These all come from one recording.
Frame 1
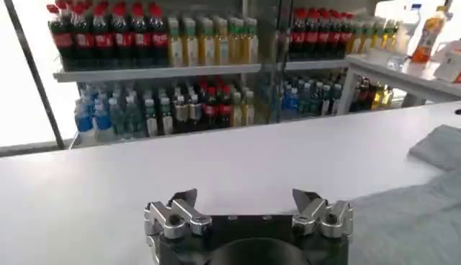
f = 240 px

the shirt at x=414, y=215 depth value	264 mm.
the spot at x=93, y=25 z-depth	908 mm.
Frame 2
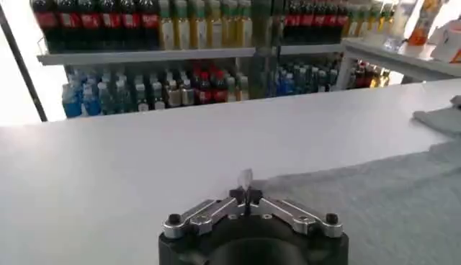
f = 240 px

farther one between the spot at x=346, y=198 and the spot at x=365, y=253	The spot at x=346, y=198.
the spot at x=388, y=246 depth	185 mm.
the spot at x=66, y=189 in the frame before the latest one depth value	281 mm.
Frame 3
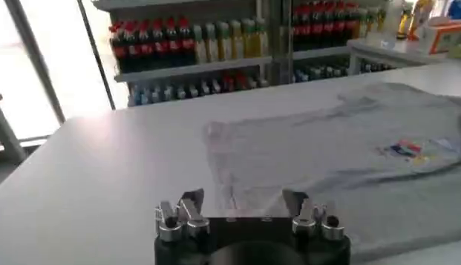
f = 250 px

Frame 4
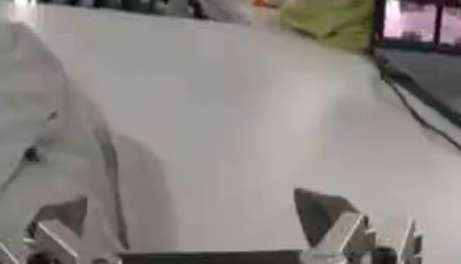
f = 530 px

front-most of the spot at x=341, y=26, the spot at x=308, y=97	The spot at x=308, y=97.
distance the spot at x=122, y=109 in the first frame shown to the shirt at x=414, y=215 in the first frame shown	1092 mm.
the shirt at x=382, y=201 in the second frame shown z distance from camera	226 mm.
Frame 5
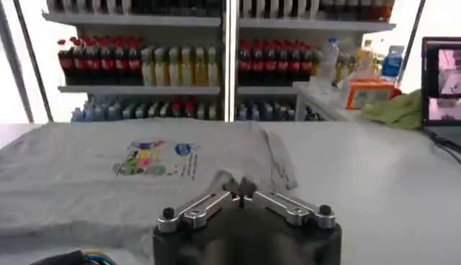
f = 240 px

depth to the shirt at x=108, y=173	413 mm.
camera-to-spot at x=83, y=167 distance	428 mm.
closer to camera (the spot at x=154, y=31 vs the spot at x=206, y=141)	The spot at x=206, y=141.
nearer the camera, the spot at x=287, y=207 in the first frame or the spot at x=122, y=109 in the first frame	The spot at x=287, y=207 in the first frame.
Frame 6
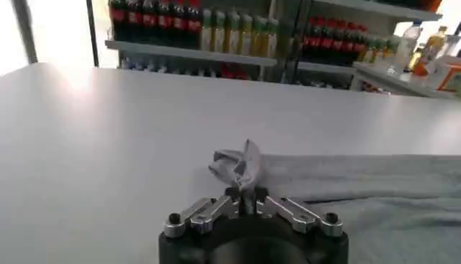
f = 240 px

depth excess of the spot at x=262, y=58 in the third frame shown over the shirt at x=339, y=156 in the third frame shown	1018 mm.
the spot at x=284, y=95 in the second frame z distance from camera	1306 mm.
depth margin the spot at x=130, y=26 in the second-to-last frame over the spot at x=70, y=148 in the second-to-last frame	1012 mm.
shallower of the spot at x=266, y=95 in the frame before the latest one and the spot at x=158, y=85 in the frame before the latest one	The spot at x=158, y=85 in the frame before the latest one.
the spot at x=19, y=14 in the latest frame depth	1535 mm.
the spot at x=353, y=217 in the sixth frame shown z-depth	207 mm.
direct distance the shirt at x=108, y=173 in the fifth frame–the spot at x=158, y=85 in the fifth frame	1002 mm.
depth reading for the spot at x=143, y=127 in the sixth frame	318 mm.
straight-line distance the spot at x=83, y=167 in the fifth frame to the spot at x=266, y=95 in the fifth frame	1301 mm.
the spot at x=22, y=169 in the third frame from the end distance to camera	358 mm.
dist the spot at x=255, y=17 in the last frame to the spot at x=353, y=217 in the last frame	1276 mm.
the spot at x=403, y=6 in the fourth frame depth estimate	808 mm.
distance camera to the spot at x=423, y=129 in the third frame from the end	614 mm.
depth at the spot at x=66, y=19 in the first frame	900 mm.
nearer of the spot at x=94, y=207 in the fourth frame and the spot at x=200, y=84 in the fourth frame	The spot at x=94, y=207 in the fourth frame.
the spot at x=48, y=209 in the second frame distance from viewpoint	203 mm.
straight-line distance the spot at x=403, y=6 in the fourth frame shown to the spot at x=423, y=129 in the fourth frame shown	272 mm.
